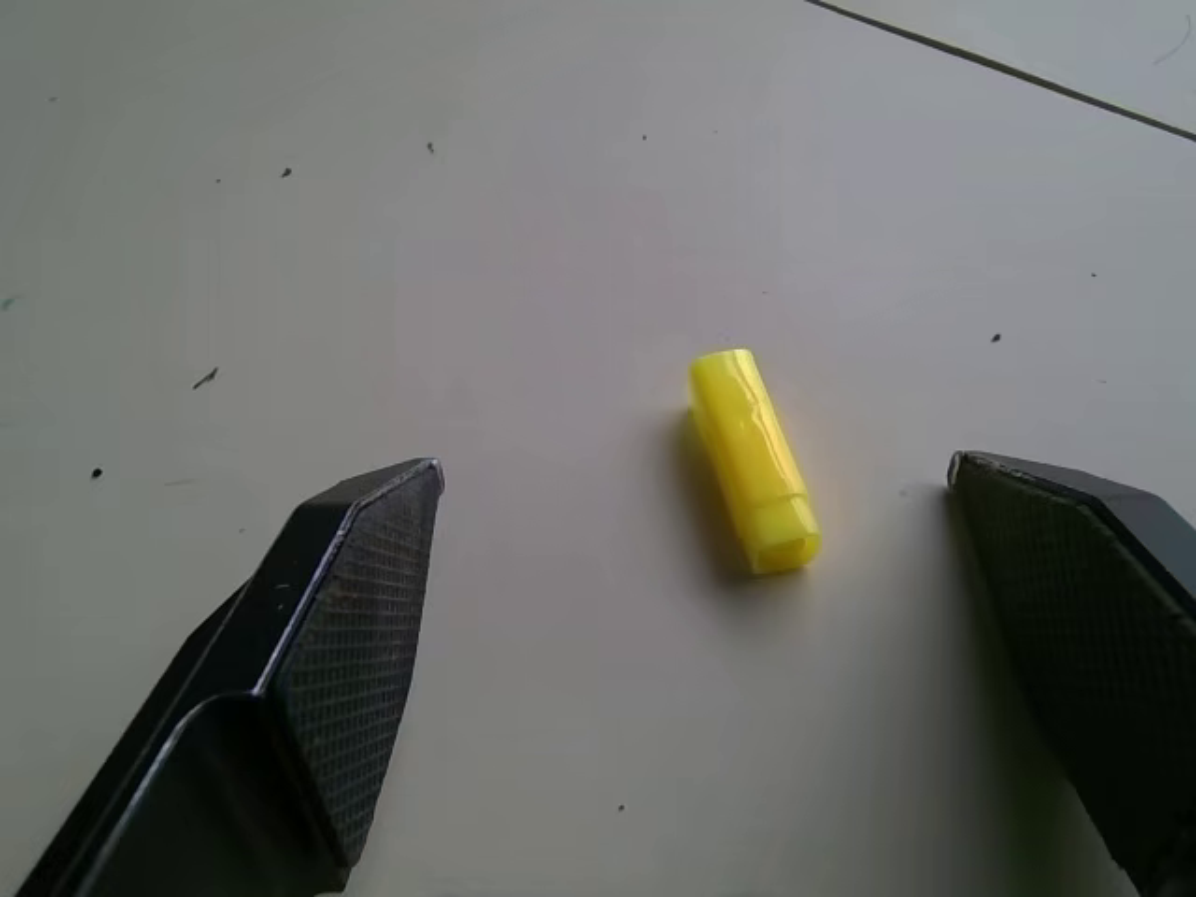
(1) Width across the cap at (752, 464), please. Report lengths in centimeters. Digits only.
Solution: 1.1
